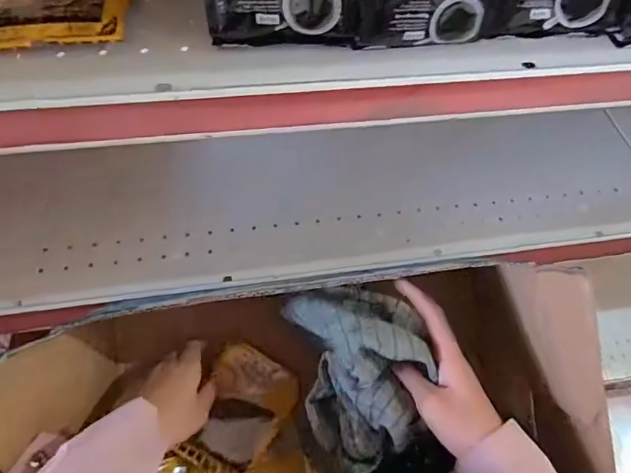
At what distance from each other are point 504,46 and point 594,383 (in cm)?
37.0

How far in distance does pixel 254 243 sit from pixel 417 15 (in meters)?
0.338

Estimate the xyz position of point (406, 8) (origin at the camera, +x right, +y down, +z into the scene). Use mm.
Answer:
(58, -144, 280)

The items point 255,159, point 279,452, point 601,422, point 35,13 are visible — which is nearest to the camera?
point 35,13

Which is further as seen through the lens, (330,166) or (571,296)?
(330,166)

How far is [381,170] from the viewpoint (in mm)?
579

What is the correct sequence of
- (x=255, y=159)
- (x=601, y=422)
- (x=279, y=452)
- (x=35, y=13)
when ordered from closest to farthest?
(x=35, y=13), (x=601, y=422), (x=279, y=452), (x=255, y=159)

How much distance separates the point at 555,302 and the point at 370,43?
0.828 ft

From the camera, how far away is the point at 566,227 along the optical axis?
1.903 ft

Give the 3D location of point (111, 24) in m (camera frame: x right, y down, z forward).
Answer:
(-0.125, -0.132, 0.289)

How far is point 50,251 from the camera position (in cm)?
54.3

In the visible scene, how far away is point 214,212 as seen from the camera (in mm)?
566

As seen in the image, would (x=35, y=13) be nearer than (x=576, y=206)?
Yes

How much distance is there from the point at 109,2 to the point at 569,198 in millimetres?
553

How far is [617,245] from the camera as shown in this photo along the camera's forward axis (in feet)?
1.905

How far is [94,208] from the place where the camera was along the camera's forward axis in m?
0.564

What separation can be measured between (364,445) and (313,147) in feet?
1.083

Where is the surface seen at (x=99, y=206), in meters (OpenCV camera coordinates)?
(-0.246, -0.038, 0.565)

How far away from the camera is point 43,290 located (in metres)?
0.515

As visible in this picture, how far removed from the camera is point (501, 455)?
1.140 ft

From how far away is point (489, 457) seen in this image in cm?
35.1

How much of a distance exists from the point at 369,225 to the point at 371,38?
30.3 centimetres

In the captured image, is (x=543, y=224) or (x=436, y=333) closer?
(x=436, y=333)
